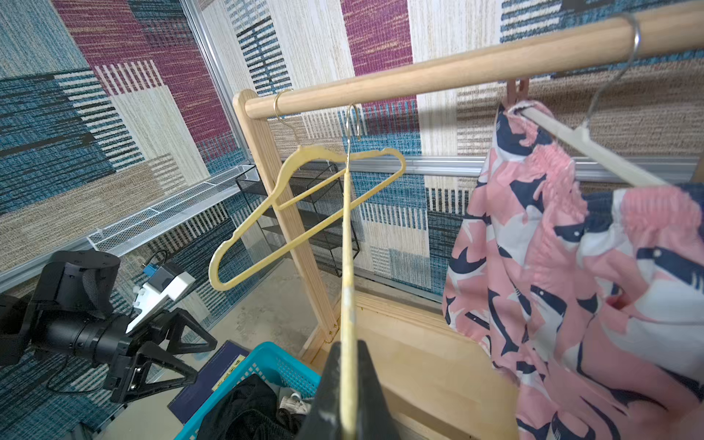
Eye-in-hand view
- camera proximity the spot at pixel column 171, row 425 vs the spot at pixel column 271, row 296: The spot at pixel column 171, row 425.
- camera proximity the spot at pixel column 151, row 316 vs the spot at pixel column 69, row 45: The spot at pixel column 151, row 316.
- camera proximity the spot at pixel column 509, row 61 vs the spot at pixel column 418, row 239: The spot at pixel column 509, row 61.
- the spot at pixel column 575, row 135 distance to camera: 229 mm.
